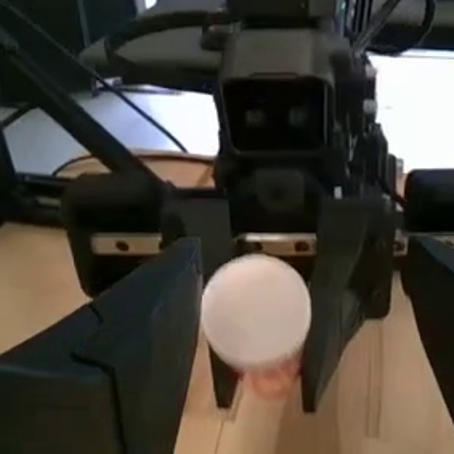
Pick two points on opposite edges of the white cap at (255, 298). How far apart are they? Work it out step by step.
Real size ≈ 2.7 cm
Edge pixels: (255, 254), (255, 366)
Size in the image = 366 − 254 = 112 px
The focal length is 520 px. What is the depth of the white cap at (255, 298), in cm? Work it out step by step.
Distance from the camera = focal length × real size ÷ size in the image = 520 × 2.7 ÷ 112 = 12.5 cm
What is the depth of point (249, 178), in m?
0.226
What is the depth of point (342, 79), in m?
0.218
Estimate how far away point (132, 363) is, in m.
0.064
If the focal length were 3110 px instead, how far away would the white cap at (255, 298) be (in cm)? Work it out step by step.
Distance from the camera = focal length × real size ÷ size in the image = 3110 × 2.7 ÷ 112 = 75.0 cm
